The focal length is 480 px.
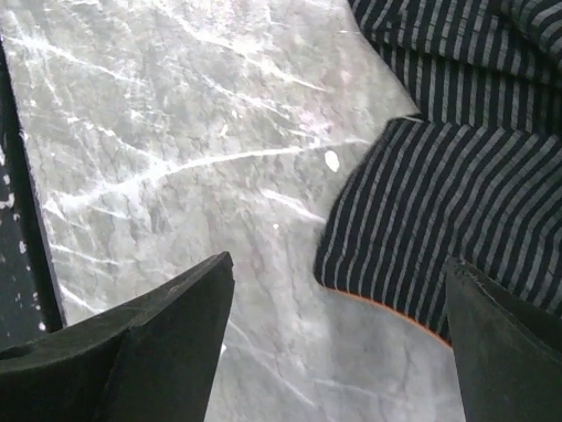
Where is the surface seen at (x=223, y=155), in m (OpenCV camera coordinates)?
(-0.023, -0.024, 0.208)

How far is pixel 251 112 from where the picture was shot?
0.656ft

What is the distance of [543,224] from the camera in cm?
15.1

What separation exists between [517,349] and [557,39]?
0.348ft

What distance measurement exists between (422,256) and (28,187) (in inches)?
6.94

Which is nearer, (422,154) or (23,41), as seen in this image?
(422,154)

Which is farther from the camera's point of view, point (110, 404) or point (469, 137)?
point (469, 137)

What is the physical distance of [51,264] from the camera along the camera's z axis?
24.1 centimetres

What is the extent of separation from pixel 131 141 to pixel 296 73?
7.7 cm

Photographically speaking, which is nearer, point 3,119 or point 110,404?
point 110,404

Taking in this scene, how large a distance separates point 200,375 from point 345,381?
0.122 m

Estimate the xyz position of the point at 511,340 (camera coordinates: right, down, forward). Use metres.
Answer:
(0.040, 0.023, 0.079)

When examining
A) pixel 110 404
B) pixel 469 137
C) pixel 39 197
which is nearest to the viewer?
pixel 110 404

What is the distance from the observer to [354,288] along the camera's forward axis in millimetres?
193

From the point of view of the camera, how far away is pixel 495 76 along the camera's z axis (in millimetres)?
157

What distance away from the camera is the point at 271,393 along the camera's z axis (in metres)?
0.237

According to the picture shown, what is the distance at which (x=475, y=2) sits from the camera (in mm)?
153

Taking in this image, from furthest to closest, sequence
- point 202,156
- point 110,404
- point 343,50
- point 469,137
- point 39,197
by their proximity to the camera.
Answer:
point 39,197 > point 202,156 > point 343,50 > point 469,137 > point 110,404

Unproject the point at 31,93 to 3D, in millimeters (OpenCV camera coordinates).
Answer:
(-104, -50, 219)

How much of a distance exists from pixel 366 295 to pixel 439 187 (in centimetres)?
5.4

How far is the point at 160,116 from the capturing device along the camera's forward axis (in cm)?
20.9

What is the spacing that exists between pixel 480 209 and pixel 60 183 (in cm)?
18.0

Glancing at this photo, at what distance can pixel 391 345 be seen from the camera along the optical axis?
0.216 m
